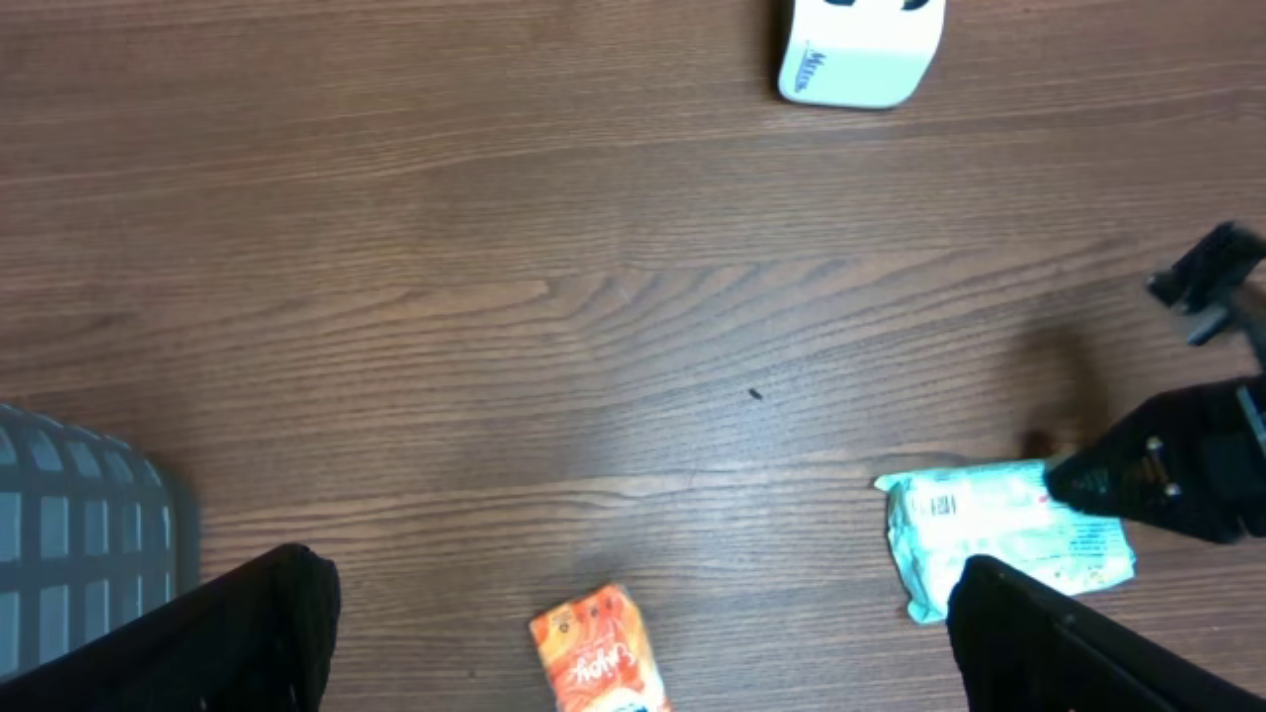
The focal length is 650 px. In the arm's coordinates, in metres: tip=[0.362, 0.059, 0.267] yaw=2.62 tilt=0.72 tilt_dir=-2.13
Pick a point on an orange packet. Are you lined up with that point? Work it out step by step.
Orange packet: pixel (590, 633)
Going straight down, the gripper lands at: (619, 545)
Error right in the picture ≈ -0.015 m
Error up in the picture ≈ -0.043 m
Picture right, in the arm's axes = (cos(yaw), sin(yaw)) = (cos(2.62), sin(2.62)) = (-0.867, 0.498)
Picture up, in the arm's axes = (-sin(yaw), cos(yaw)) = (-0.498, -0.867)
Move = error right * picture right + error up * picture up = -0.015 * (-0.867, 0.498) + (-0.043) * (-0.498, -0.867) = (0.034, 0.030) m
Goal = tip + move = (0.362, 0.059) + (0.034, 0.030) = (0.396, 0.089) m
Distance to move = sqrt(0.034^2 + 0.030^2) = 0.045 m
Lined up (within 0.02 m)? 0.045 >= 0.02, so no
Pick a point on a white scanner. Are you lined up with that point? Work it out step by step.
White scanner: pixel (863, 42)
Going straight down, the gripper lands at: (619, 545)
Error right in the picture ≈ 0.140 m
Error up in the picture ≈ 0.289 m
Picture right, in the arm's axes = (cos(yaw), sin(yaw)) = (cos(2.62), sin(2.62)) = (-0.867, 0.498)
Picture up, in the arm's axes = (-sin(yaw), cos(yaw)) = (-0.498, -0.867)
Move = error right * picture right + error up * picture up = 0.140 * (-0.867, 0.498) + 0.289 * (-0.498, -0.867) = (-0.265, -0.181) m
Goal = tip + move = (0.362, 0.059) + (-0.265, -0.181) = (0.097, -0.122) m
Distance to move = sqrt((-0.265)^2 + (-0.181)^2) = 0.321 m
Lined up (within 0.02 m)? 0.321 >= 0.02, so no
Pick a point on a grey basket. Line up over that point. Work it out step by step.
Grey basket: pixel (99, 517)
Going straight down, the gripper lands at: (619, 545)
Error right in the picture ≈ -0.214 m
Error up in the picture ≈ 0.012 m
Picture right, in the arm's axes = (cos(yaw), sin(yaw)) = (cos(2.62), sin(2.62)) = (-0.867, 0.498)
Picture up, in the arm's axes = (-sin(yaw), cos(yaw)) = (-0.498, -0.867)
Move = error right * picture right + error up * picture up = -0.214 * (-0.867, 0.498) + 0.012 * (-0.498, -0.867) = (0.180, -0.117) m
Goal = tip + move = (0.362, 0.059) + (0.180, -0.117) = (0.542, -0.058) m
Distance to move = sqrt(0.180^2 + (-0.117)^2) = 0.215 m
Lined up before the move (within 0.02 m)? 0.215 >= 0.02, so no
